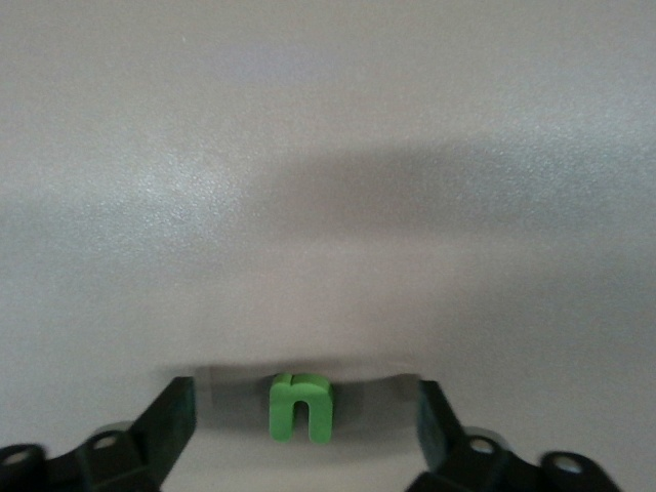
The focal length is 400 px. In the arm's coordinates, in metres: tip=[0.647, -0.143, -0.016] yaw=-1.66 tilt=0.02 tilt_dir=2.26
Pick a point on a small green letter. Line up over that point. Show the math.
Small green letter: pixel (311, 388)
Where the gripper would land: (306, 400)
Error right in the image ≈ 0.004 m
Error up in the image ≈ 0.013 m
Image right, in the arm's axes = (cos(yaw), sin(yaw)) = (cos(-1.66), sin(-1.66)) = (-0.089, -0.996)
Image up, in the arm's axes = (-sin(yaw), cos(yaw)) = (0.996, -0.089)
Move = error right × image right + error up × image up = 0.004 × (-0.089, -0.996) + 0.013 × (0.996, -0.089) = (0.013, -0.005) m
New position = tip + move = (0.647, -0.143) + (0.013, -0.005) = (0.660, -0.148) m
Length of the move = √(0.013² + (-0.005)²) = 0.014 m
Already lined up (within 0.02 m)? 0.014 < 0.02, so yes
